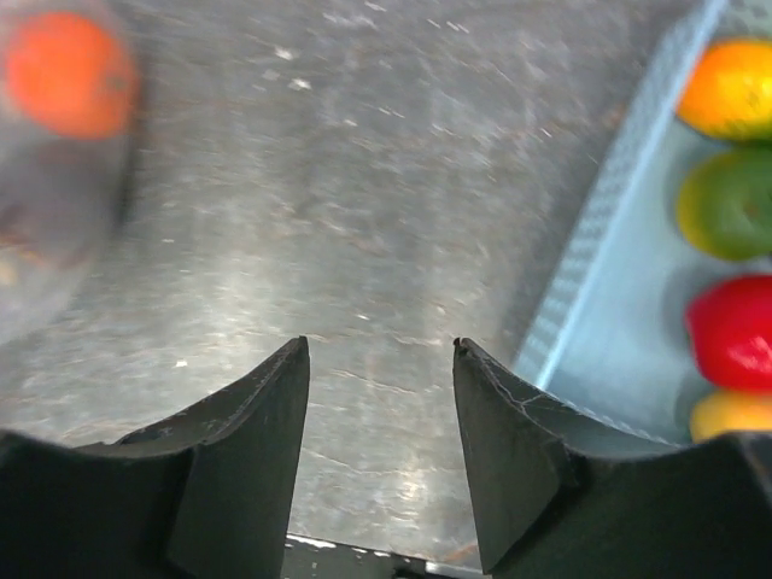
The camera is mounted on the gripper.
In a right-to-left scan of the image, is the orange fruit near 725,103 met before or after the midpoint?
before
In OpenGL-style texture coordinates with v = 0 at the bottom of the image, which has the greater v, the orange fruit near 725,103 or the red fruit near 727,319?
the orange fruit
